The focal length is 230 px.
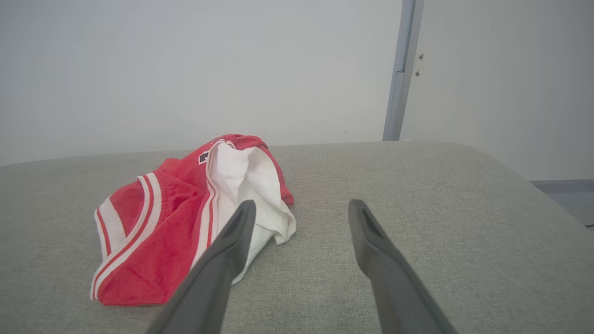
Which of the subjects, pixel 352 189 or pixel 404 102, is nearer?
pixel 352 189

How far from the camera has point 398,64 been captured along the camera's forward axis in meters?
0.539

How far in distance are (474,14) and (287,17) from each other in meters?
0.425

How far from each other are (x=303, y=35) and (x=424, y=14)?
0.278 metres

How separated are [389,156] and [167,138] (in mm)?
553

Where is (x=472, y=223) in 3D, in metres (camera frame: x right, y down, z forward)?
(0.184, 0.060, 0.233)

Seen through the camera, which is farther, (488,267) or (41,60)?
(41,60)

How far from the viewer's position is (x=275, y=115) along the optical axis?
22.72 inches

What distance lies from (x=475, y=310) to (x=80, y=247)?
1.213ft

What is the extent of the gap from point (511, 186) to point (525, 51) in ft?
1.569

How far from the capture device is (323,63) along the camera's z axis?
1.695 ft

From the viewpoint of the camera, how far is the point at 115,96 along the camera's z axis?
54.9cm

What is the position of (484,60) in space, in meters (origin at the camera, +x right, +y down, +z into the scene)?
(0.464, -0.262, 0.545)

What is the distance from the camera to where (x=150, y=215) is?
0.225 m

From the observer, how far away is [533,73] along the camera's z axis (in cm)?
55.6

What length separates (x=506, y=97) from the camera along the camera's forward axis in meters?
0.589

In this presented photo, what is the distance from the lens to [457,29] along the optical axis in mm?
511

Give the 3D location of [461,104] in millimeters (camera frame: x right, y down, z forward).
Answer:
(443, -165, 601)

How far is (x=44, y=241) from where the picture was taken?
0.802ft

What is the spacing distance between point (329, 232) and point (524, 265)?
173 mm

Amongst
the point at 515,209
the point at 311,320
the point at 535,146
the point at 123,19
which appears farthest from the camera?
the point at 535,146

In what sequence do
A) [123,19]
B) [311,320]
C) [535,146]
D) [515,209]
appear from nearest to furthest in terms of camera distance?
[311,320] < [515,209] < [123,19] < [535,146]

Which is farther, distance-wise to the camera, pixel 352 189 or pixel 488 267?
pixel 352 189
